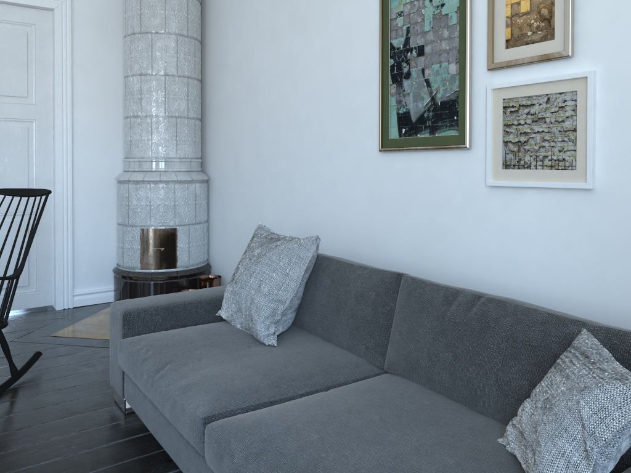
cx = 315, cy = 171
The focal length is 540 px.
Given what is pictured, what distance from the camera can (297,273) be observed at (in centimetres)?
241

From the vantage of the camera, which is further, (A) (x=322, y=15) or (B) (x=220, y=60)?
(B) (x=220, y=60)

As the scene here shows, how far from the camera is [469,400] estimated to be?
174 centimetres

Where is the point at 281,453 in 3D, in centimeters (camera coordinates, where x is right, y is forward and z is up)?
(-9, 145, -75)

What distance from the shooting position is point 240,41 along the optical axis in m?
3.98

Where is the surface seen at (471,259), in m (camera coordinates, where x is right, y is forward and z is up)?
(0.66, 2.28, -0.37)

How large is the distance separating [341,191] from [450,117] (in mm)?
851

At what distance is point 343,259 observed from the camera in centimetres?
249

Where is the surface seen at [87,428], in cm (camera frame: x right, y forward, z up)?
(-99, 236, -112)

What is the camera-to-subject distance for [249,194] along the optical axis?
3.88m

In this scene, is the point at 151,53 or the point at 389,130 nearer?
the point at 389,130

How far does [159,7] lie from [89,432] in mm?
2950

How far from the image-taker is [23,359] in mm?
3188

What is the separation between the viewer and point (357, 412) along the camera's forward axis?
5.46 feet

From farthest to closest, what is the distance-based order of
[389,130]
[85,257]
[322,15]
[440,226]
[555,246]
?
1. [85,257]
2. [322,15]
3. [389,130]
4. [440,226]
5. [555,246]

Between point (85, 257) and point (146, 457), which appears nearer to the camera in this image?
point (146, 457)

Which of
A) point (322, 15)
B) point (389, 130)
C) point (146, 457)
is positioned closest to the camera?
point (146, 457)

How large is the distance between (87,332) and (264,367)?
2.17 metres

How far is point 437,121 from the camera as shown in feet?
7.97

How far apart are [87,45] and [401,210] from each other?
3.10m

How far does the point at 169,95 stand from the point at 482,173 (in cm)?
266

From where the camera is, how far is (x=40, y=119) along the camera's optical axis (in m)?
4.24

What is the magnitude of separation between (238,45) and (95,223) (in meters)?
1.87
